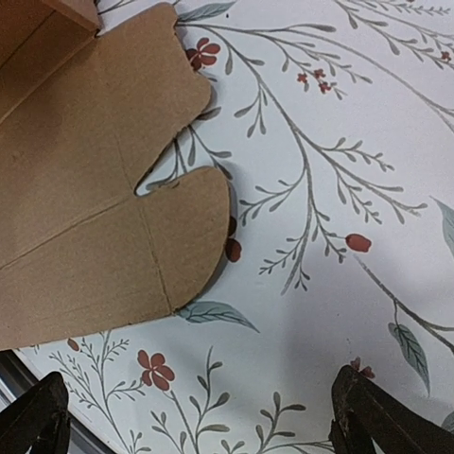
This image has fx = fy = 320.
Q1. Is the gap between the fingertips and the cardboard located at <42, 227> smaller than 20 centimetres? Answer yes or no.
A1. Yes.

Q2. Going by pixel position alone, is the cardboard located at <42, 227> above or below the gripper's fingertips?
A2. Above.

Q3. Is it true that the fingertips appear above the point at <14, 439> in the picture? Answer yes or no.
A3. Yes.

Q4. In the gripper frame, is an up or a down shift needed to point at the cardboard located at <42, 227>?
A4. Up.

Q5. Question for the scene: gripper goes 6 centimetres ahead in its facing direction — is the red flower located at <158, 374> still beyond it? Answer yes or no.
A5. No.

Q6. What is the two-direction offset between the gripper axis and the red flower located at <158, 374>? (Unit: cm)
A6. 1.7 centimetres to the left / 2.2 centimetres down.

